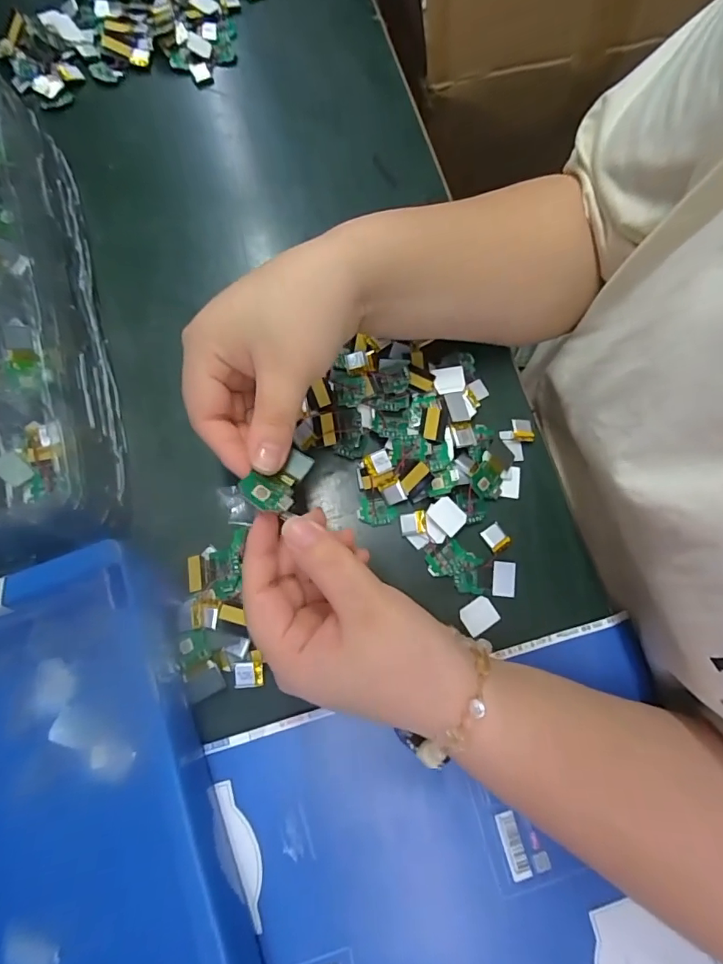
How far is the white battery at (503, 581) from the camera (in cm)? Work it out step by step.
Opposite edges: (505, 561), (502, 598)
Real size ~ 2.3 cm
Size in pixels = sqrt((505 - 502)**2 + (598 - 561)**2) = 37 px
Focal length ~ 490 px
Distance from the camera = focal length * real size / size in pixels = 490 * 2.3 / 37 = 30.5 cm
